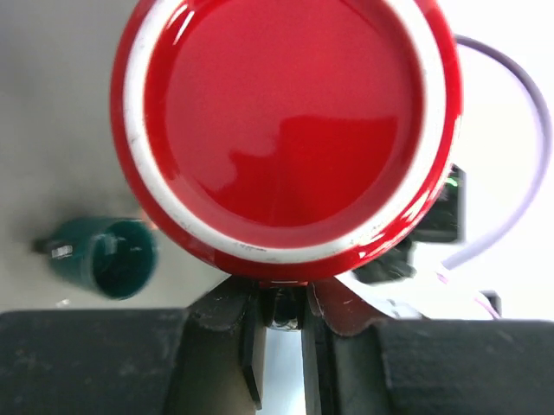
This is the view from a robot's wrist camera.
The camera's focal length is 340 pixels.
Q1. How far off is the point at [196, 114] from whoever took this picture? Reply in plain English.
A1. 9.6 cm, roughly.

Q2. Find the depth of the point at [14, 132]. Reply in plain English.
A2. Roughly 33.8 cm from the viewpoint.

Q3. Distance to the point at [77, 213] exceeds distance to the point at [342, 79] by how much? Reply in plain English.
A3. by 30.3 cm

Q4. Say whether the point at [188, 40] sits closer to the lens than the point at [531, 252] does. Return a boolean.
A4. True

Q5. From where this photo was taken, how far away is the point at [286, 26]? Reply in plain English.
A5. Its depth is about 9.2 cm.

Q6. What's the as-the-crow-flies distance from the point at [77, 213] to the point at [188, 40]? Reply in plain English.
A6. 37.6 cm or so.

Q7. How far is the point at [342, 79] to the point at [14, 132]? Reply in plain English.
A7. Around 37.9 cm, point to point.

